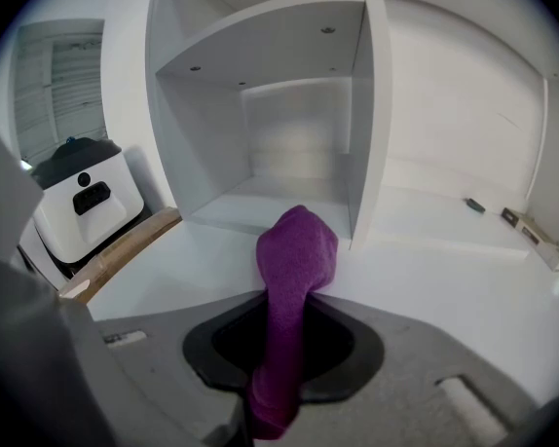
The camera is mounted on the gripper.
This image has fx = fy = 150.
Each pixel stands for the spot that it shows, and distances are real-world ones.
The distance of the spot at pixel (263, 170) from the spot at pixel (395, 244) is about 341 mm.
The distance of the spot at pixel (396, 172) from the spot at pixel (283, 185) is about 261 mm.
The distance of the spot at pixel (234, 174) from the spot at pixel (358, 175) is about 270 mm.
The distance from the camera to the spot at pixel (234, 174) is 326 mm.
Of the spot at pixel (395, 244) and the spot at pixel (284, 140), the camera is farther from the spot at pixel (284, 140).
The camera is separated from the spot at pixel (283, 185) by 313 mm.
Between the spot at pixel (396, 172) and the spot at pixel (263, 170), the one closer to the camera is the spot at pixel (396, 172).
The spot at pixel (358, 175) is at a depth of 149 mm.
